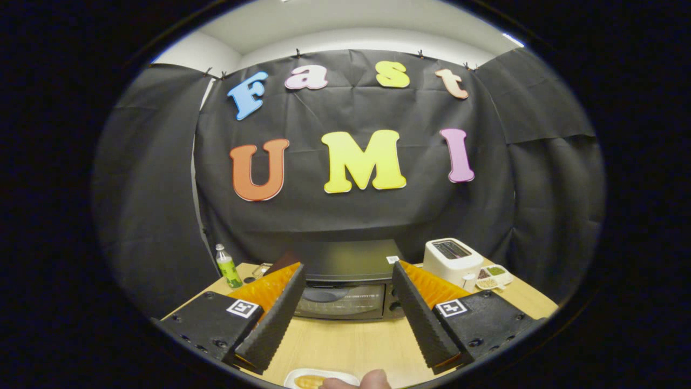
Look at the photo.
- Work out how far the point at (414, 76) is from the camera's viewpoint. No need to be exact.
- Somewhere near 71 cm.
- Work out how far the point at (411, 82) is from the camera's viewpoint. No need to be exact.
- Somewhere near 72 cm.
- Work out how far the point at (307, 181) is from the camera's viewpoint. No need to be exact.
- Somewhere near 71 cm.
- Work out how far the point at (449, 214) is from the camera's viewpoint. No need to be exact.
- Somewhere near 71 cm.
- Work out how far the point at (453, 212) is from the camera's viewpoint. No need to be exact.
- Somewhere near 71 cm.
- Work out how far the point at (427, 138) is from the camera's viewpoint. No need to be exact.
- Somewhere near 71 cm.
